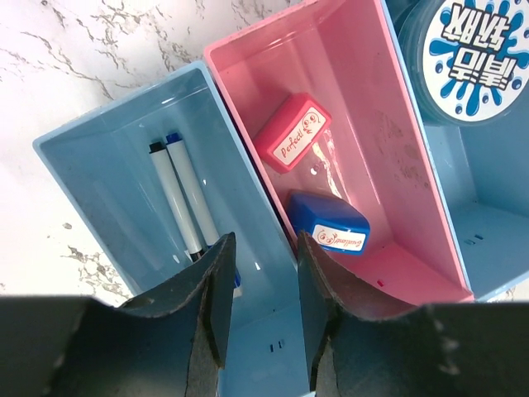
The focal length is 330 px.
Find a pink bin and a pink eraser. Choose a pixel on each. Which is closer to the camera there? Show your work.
Pink bin: at (326, 49), depth ≈ 19.5 cm
Pink eraser: at (294, 127), depth ≈ 15.4 cm
Comparison: 15.4 < 19.5
Closer: pink eraser
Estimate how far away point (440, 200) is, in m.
0.158
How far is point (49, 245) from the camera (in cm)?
20.2
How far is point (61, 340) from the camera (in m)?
0.032
